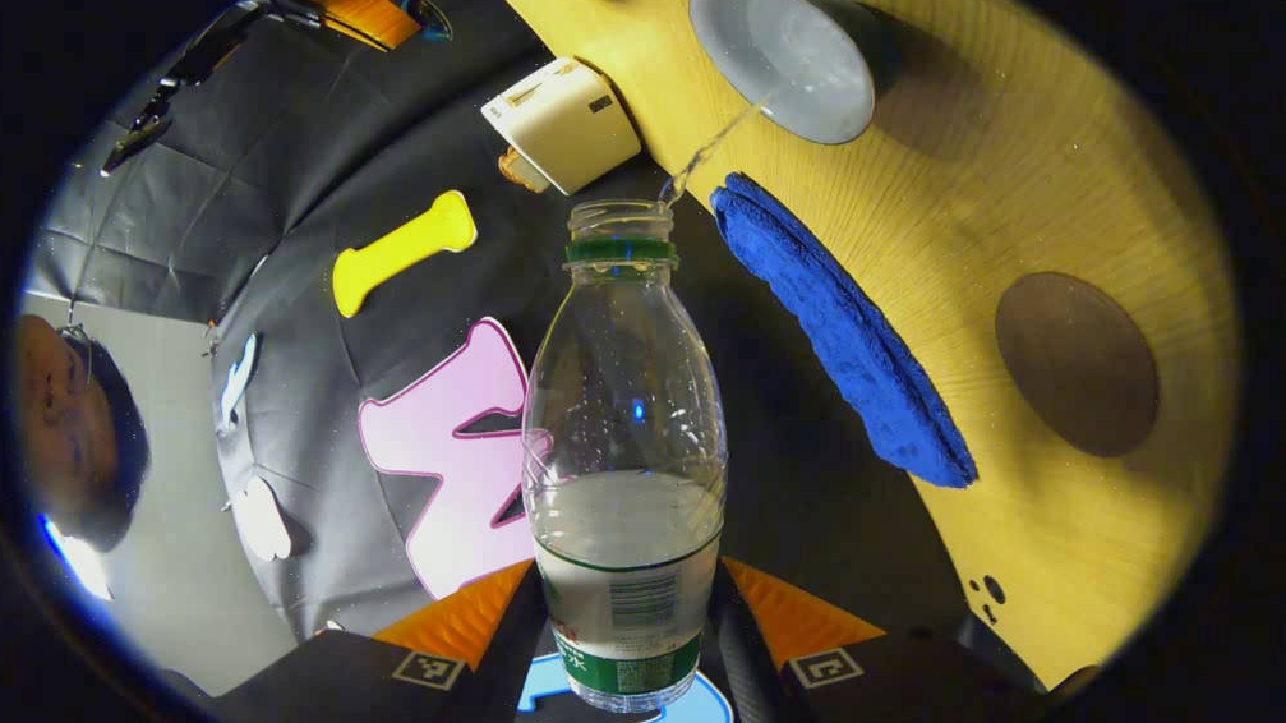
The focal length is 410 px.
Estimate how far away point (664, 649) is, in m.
0.101
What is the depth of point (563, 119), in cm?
38.6
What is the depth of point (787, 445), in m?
0.385
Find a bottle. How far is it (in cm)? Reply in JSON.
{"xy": [623, 475], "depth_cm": 9.6}
